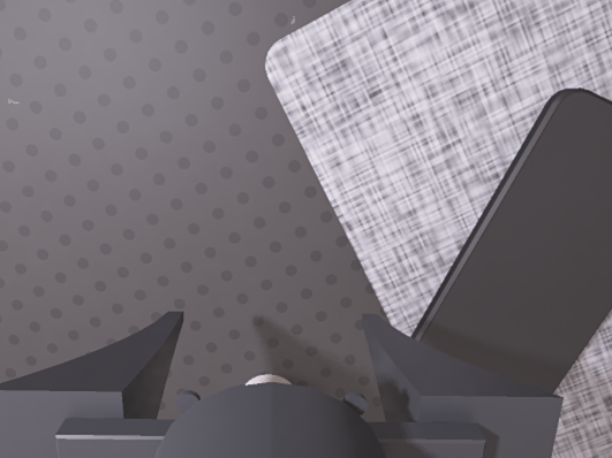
- camera to the point at (508,312) distance pls
(1) 39 cm
(2) 22 cm
(3) 13 cm
(4) 68 cm
- (2) 22 cm
- depth of the point at (374,449)
(1) 4 cm
(2) 19 cm
(3) 41 cm
(4) 9 cm
- (4) 9 cm
- The point at (181,381) is further than the point at (63,30) by how much?
(1) 5 cm
(2) 7 cm
- (1) 5 cm
- Tell me how far it is between the point at (374,449) and the phone located at (559,239).
(1) 16 cm
(2) 10 cm
(3) 26 cm
(4) 43 cm
- (1) 16 cm
- Guess how far the phone located at (559,239) is from the lens.
(1) 10 cm
(2) 21 cm
- (2) 21 cm
